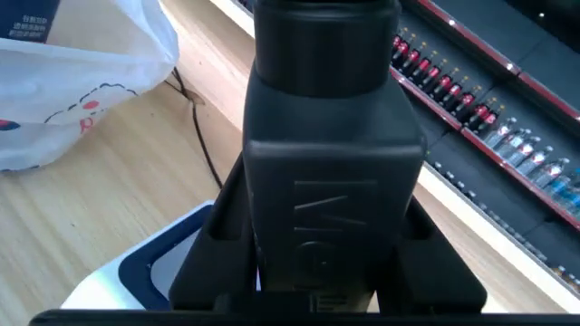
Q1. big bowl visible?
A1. No.

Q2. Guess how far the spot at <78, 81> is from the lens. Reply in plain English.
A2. It's 0.215 m away.

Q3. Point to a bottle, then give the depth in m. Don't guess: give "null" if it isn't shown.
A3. <331, 172>, 0.056 m

